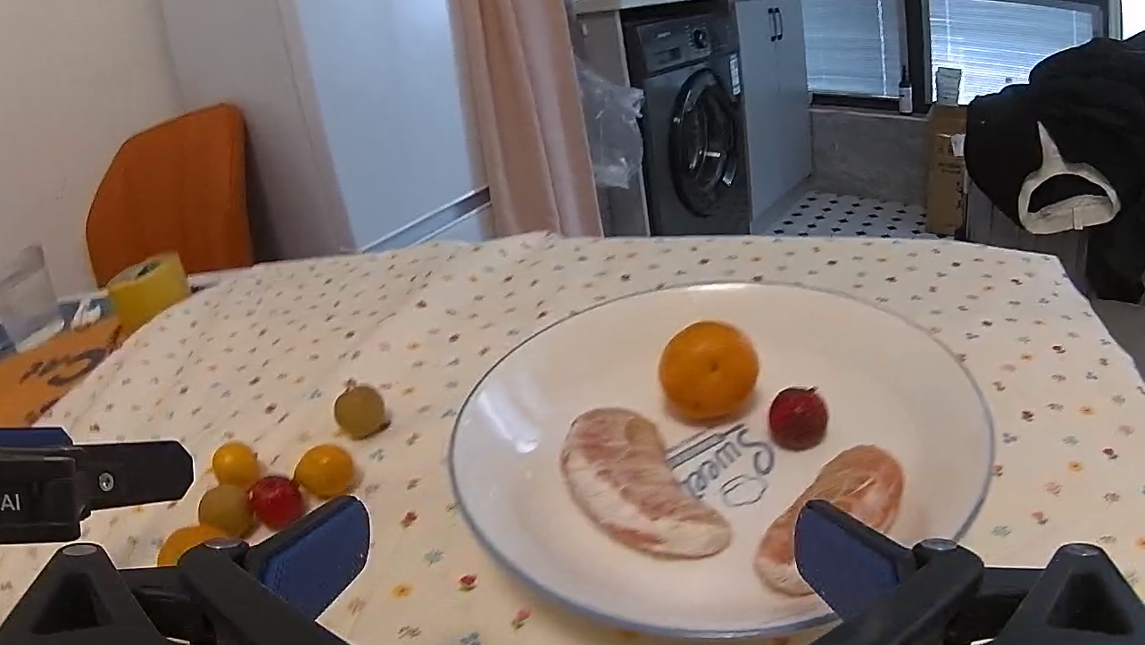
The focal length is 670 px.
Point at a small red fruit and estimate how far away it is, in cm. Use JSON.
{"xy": [799, 417], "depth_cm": 25.6}
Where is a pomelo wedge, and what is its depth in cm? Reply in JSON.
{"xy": [641, 498], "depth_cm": 22.8}
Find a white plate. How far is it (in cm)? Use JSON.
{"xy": [917, 523], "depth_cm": 19.6}
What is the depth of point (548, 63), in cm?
120.8
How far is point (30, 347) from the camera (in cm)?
54.7
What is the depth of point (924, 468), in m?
0.22
